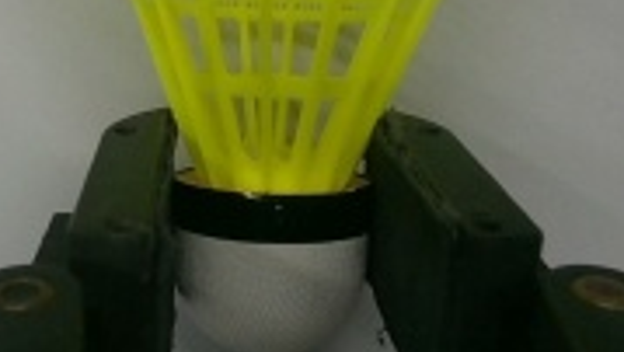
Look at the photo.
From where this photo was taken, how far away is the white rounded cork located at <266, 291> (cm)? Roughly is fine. 9 cm
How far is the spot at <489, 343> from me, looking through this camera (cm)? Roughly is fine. 8 cm
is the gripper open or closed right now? partly open, with its fingers around an object
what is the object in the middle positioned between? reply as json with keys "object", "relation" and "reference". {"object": "shuttlecock", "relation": "between", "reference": "gripper fingers"}
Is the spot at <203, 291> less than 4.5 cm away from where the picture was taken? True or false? false
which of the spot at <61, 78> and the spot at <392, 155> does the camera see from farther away the spot at <61, 78>
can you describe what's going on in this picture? a yellow plastic shuttlecock with a black band and a white rounded base sits between two dark gripper fingers. its skirt points toward the top of the photo and its base toward the bottom. the background is a plain light grey surface.
